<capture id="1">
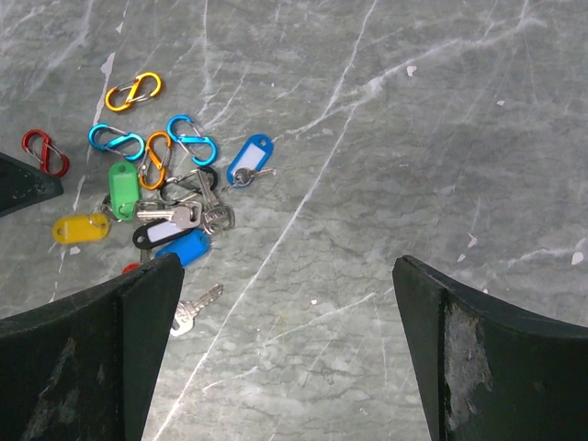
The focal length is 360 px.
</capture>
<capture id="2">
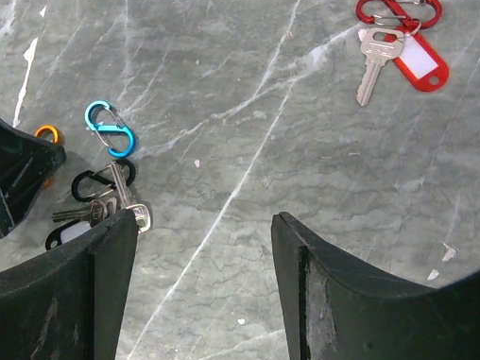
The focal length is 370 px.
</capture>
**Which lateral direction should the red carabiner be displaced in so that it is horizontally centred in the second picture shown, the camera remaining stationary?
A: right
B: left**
B

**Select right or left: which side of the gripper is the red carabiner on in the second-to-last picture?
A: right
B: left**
B

